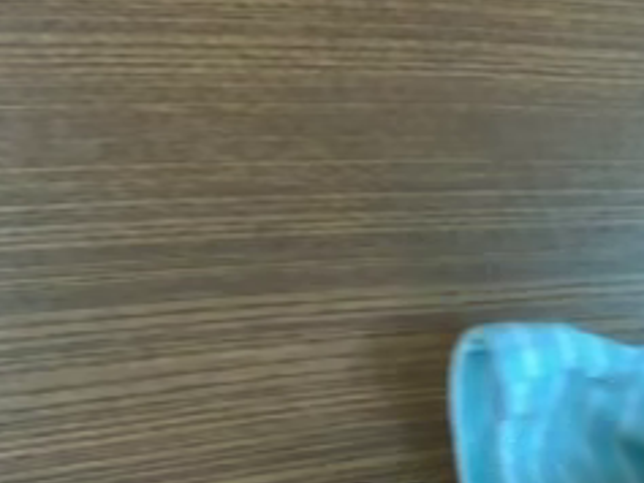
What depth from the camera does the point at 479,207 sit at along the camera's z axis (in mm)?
236

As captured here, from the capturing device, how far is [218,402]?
216 mm

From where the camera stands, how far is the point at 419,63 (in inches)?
9.27

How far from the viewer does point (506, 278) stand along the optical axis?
0.776 ft

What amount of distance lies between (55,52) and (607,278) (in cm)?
15.7

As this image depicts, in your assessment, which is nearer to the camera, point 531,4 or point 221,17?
point 221,17

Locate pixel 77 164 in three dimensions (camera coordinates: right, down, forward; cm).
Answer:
(-5.7, -1.8, 21.3)

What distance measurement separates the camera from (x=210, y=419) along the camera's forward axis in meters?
0.215

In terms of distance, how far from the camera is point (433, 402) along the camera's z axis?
0.229 m

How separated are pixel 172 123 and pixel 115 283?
0.135ft

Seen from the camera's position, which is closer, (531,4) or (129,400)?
(129,400)

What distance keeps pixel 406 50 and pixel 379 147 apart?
0.092 ft

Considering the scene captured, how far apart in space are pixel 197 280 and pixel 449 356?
0.068 meters

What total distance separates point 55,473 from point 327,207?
8.9 centimetres

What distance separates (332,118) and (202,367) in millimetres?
71

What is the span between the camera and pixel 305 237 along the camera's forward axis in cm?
22.4

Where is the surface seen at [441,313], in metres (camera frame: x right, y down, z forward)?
(0.032, 0.019, 0.231)

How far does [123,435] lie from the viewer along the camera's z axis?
0.691 ft

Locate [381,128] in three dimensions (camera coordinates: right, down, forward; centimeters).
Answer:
(1.6, -3.0, 23.1)

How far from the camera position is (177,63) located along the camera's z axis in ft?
0.723
